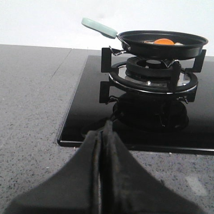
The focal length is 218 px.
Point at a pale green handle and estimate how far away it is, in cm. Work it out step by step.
Pixel: (98, 26)
Endpoints: (82, 20), (116, 36)
Apparent size = sqrt((116 - 82)^2 + (36 - 20)^2) = 38 px
Physical size ≈ 6.3 cm
Distance = focal length * physical size / apparent size = 218 * 6.3 / 38 = 36.1 cm
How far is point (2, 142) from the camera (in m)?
0.25
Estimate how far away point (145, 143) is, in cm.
25.6
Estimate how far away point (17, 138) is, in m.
0.26
